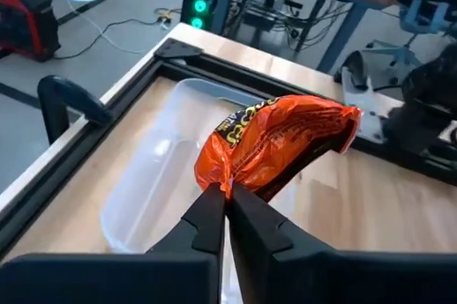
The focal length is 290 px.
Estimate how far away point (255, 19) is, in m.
2.25
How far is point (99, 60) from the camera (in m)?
1.88
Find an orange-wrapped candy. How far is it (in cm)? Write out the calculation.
Pixel: (275, 136)
Endpoints: (252, 106), (296, 173)
Apparent size = √((296 − 252)² + (173 − 106)²) = 80 px
Actual size ≈ 3.3 cm
Depth = focal length × actual size ÷ apparent size = 290 × 3.3 ÷ 80 = 12.0 cm
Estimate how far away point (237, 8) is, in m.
2.21
